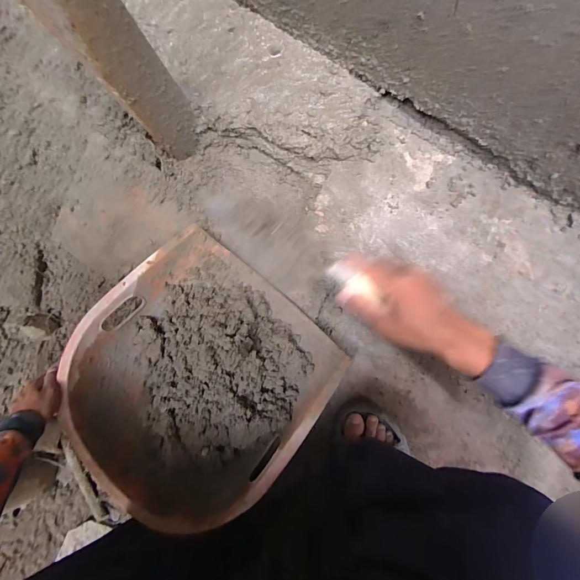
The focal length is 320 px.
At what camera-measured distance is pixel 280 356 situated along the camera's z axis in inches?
21.53

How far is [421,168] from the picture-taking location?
0.542 metres

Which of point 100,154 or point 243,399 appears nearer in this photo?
point 243,399

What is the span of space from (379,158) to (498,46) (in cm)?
20.9

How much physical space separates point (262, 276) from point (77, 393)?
1.232 feet

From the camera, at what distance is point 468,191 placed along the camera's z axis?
0.531m

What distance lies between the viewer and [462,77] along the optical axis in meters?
0.420

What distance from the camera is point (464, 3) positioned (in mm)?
345

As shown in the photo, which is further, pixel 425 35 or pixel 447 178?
pixel 447 178

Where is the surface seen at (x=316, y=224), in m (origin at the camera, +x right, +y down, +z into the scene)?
(0.047, -0.117, 0.575)

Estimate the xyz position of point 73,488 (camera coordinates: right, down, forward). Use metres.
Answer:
(-0.474, 0.434, 0.706)

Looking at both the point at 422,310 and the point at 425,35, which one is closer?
the point at 422,310

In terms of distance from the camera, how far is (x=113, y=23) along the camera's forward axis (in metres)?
0.365

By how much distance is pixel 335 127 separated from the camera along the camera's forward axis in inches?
20.85

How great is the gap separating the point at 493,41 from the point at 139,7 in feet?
1.928

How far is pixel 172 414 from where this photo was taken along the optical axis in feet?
1.840

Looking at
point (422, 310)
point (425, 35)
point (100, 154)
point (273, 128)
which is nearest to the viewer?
point (422, 310)

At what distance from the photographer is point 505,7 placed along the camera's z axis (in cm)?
32.6

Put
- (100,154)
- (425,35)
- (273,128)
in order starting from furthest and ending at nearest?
(100,154) > (273,128) > (425,35)

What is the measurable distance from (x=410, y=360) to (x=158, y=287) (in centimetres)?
47.3

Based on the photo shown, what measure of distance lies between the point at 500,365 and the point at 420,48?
1.336ft

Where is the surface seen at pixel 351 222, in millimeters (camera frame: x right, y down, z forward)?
(109, -118, 567)

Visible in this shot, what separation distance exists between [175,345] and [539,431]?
53.9cm
